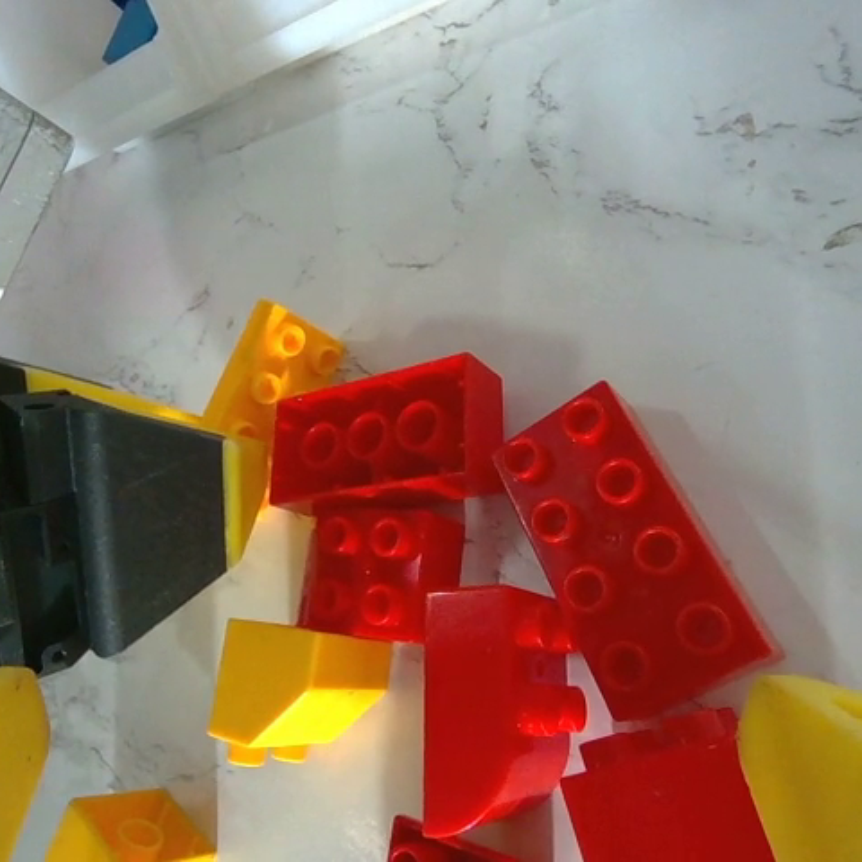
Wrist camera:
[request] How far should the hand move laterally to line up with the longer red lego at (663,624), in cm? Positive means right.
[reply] +5.0
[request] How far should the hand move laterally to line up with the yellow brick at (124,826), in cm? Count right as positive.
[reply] -7.5
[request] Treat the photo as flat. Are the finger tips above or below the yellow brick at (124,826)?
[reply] above
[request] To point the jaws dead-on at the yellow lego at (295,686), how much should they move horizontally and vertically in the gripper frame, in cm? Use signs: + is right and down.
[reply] (-2.3, +4.9)
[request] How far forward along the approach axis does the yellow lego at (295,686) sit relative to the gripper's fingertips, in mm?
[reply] 54
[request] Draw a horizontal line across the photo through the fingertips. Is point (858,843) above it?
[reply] no
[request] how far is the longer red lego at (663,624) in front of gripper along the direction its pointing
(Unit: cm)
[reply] 3.5
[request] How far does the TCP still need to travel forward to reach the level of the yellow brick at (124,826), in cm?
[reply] 6.2
